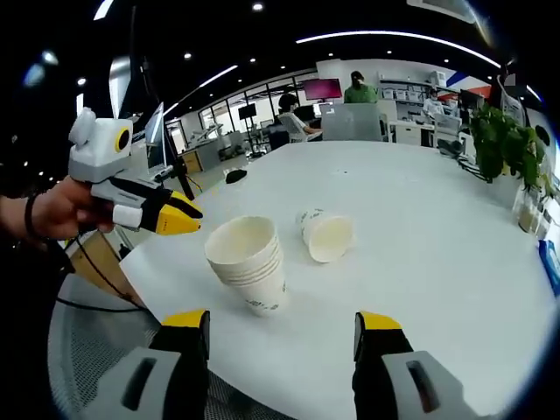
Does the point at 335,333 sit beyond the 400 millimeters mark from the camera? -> no
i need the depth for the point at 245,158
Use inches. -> 169.5 inches
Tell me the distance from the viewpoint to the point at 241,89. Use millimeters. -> 4279 millimeters
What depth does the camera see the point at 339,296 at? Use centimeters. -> 21.7 centimeters
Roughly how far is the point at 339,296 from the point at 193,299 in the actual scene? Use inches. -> 8.7 inches
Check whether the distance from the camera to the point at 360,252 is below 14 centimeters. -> no
